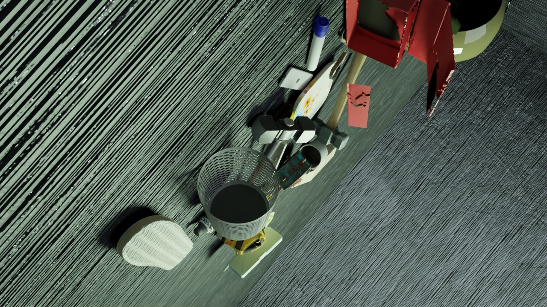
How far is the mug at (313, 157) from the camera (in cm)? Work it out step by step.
Edges: (307, 143), (321, 167)
Physical span parallel to the image plane: about 9.3 cm
Span in pixels = sqrt((321 - 307)^2 + (167 - 143)^2) = 28 px
Focal length: about 390 px
Distance from the camera = focal length * physical span / span in pixels = 390 * 9.3 / 28 = 129.5 cm
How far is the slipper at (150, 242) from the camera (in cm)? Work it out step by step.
Edges: (117, 244), (193, 244)
Physical span parallel to the image plane: about 14.8 cm
Span in pixels = 193 - 117 = 76 px
Distance from the camera = focal length * physical span / span in pixels = 390 * 14.8 / 76 = 75.9 cm
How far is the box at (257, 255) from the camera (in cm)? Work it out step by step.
Edges: (234, 272), (275, 231)
Physical span parallel to the image plane: about 19.4 cm
Span in pixels = sqrt((275 - 234)^2 + (272 - 231)^2) = 58 px
Distance from the camera = focal length * physical span / span in pixels = 390 * 19.4 / 58 = 130.4 cm
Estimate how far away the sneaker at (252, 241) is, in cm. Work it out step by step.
Edges: (221, 240), (273, 213)
Physical span parallel to the image plane: about 17.7 cm
Span in pixels = sqrt((273 - 221)^2 + (240 - 213)^2) = 59 px
Distance from the camera = focal length * physical span / span in pixels = 390 * 17.7 / 59 = 117.0 cm
